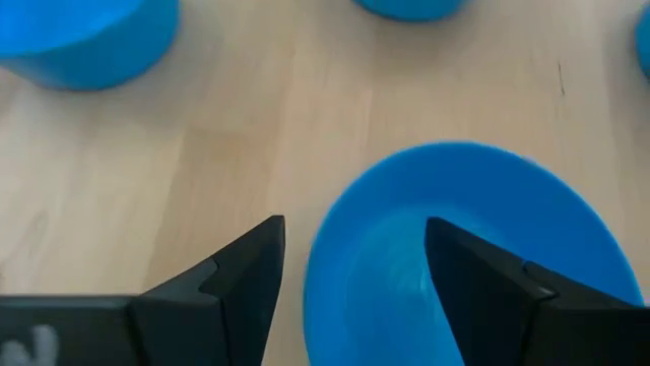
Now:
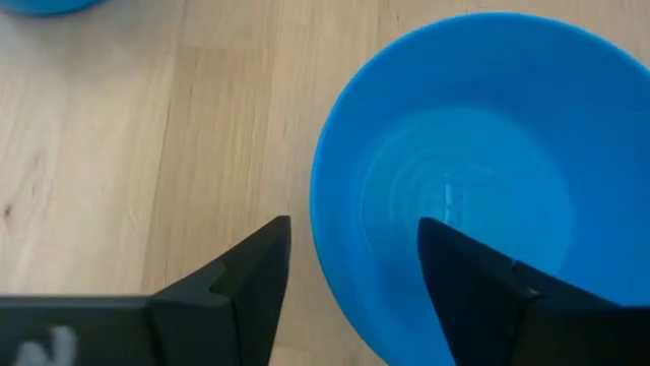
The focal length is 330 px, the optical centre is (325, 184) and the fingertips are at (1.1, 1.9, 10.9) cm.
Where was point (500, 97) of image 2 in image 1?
[472, 204]
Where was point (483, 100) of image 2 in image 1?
[458, 206]
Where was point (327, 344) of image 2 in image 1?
out of view
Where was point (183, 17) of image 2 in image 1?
[197, 104]
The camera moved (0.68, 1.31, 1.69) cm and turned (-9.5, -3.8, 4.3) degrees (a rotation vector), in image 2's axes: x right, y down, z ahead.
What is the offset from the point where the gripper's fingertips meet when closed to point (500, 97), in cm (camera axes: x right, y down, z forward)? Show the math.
Same point in image 1: (472, 204)
Lens distortion: small
Corrected for the turn = (472, 204) rotated by (9.5, 3.8, -4.3) degrees = (499, 137)
Disparity in y = 137 − 97 = 40 px
Pixels from centre = 137 − 184 = -47 px
Depth = (focal length × move down − pixels from centre × move ahead) ÷ disparity = (330 × 1.31 − (-47) × 1.69) ÷ 40 = (432.3 − (-79.43)) ÷ 40 = 511.73 ÷ 40 = 12.8 cm
Right of the camera = (x − centre x) × depth ÷ focal length = (500 − 325) × 12.8 ÷ 330 = 6.8 cm
Down from the camera = (y − centre y) × depth ÷ focal length = (97 − 184) × 12.8 ÷ 330 = -3.4 cm
Offset = (right, down, depth) − fingertips = (6.8, -3.4, 12.8) − (1.1, 1.9, 10.9) = (5.7, -5.3, 1.9) cm
Is that point where the fingertips would close? no
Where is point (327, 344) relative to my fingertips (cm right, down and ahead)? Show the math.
Same point in image 1: out of view, so can't triangulate
Estimated depth ≈ 13.3 cm
Right of the camera = (x − centre x) × depth ÷ focal length = (327 − 325) × 13.3 ÷ 330 = 0.1 cm
Down from the camera = (y − centre y) × depth ÷ focal length = (344 − 184) × 13.3 ÷ 330 = 6.4 cm
Offset = (right, down, depth) − fingertips = (0.1, 6.4, 13.3) − (1.1, 1.9, 10.9) = (-1.0, 4.5, 2.4) cm
Is that point where the fingertips would close? no
